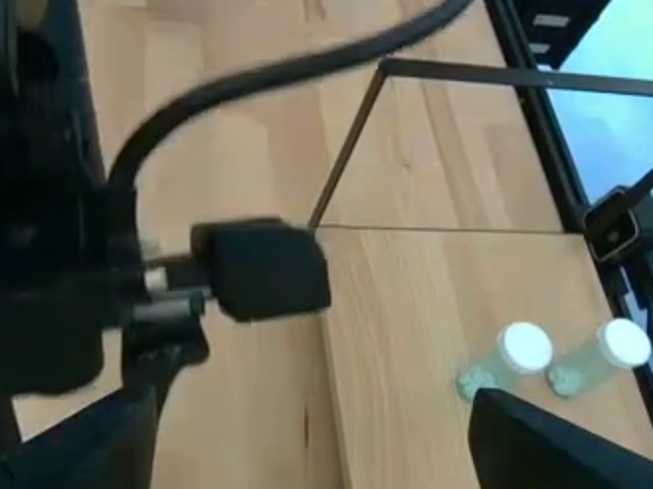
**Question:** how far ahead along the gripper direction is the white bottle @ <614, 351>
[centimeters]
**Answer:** Roughly 20.9 cm

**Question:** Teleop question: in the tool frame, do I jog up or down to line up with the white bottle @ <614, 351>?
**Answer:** Down

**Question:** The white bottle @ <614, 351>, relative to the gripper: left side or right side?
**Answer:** Right

